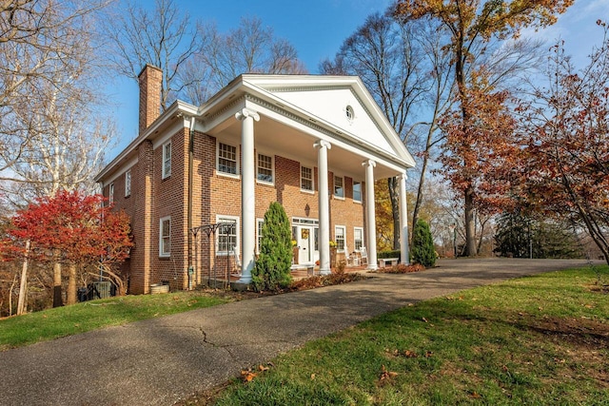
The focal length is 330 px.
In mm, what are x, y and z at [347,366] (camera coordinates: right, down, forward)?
(432, 1634, 3289)

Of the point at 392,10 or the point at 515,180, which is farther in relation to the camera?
the point at 392,10

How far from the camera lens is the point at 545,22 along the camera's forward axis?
698 inches

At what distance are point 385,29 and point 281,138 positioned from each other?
1685cm

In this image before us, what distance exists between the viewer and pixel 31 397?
9.95 feet

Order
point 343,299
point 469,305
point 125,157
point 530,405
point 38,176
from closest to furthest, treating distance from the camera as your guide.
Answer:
point 530,405 → point 469,305 → point 343,299 → point 125,157 → point 38,176

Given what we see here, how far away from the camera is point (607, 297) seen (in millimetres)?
5945

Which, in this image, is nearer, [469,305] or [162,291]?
[469,305]

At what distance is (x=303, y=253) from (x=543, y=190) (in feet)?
35.0

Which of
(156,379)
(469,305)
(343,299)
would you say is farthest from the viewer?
(343,299)

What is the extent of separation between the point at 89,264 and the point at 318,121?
986 centimetres

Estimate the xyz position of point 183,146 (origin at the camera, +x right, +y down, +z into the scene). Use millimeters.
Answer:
(-3906, -1808, 10609)

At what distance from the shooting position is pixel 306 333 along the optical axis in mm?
4516

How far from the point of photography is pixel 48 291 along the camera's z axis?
15758mm

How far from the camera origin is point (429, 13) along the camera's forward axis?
784 inches

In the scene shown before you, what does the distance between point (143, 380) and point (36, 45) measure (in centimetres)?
748

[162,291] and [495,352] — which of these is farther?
[162,291]

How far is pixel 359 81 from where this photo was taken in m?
13.7

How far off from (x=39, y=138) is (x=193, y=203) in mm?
4756

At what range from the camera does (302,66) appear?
97.5 feet

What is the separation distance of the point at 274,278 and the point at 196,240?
333cm

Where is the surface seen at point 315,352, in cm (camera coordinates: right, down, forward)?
(12, 169, 372)

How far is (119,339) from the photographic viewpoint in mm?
4688
